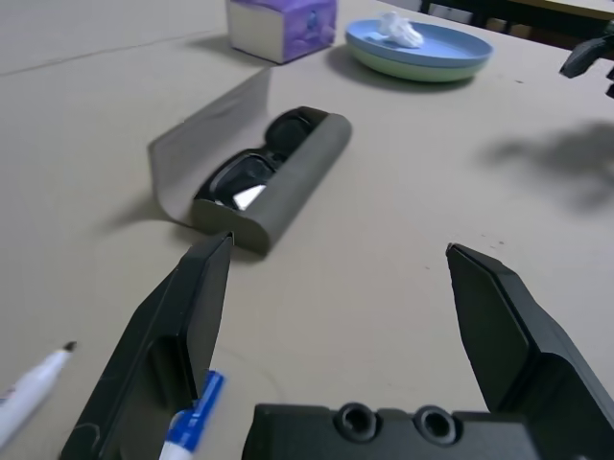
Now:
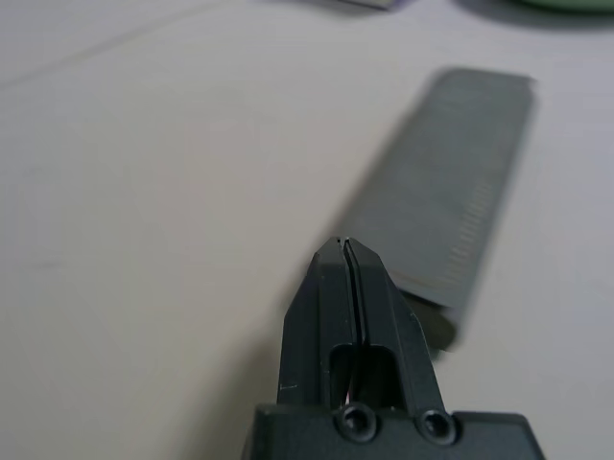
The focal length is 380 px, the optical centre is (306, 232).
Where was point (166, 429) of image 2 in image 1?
[91, 309]
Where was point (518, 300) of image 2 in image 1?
[327, 240]
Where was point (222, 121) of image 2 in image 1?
[143, 129]
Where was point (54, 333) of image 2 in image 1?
[1, 258]
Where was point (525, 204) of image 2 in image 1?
[343, 191]
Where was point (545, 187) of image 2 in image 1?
[357, 182]
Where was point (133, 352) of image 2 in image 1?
[67, 269]
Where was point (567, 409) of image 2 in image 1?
[341, 290]
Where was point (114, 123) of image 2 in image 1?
[51, 123]
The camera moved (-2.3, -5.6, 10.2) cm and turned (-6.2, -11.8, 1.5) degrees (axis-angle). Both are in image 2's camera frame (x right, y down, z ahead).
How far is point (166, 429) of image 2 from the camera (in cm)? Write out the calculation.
In image 1: (91, 309)
Lens distortion: small
With the camera's turn undone = (91, 309) rotated by (6.2, 11.8, -1.5) degrees = (188, 266)
Disparity in y = 266 − 429 = -163 px
Pixels from centre = 266 − 232 = 34 px
Depth = (focal length × move down − pixels from centre × move ahead) / disparity = (380 × (-5.6) − 34 × 10.2) / (-163) = (-2128 − 346.8) / (-163) = -2474.8 / (-163) = 15.2 cm
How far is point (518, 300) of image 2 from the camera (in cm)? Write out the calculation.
In image 1: (327, 240)
Lens distortion: small
With the camera's turn undone = (327, 240) rotated by (6.2, 11.8, -1.5) degrees = (408, 197)
Disparity in x = 408 − 518 = -110 px
Pixels from centre = 408 − 306 = 102 px
Depth = (focal length × move right − pixels from centre × move ahead) / disparity = (380 × (-2.3) − 102 × 10.2) / (-110) = (-874 − 1040.4) / (-110) = -1914.4 / (-110) = 17.4 cm
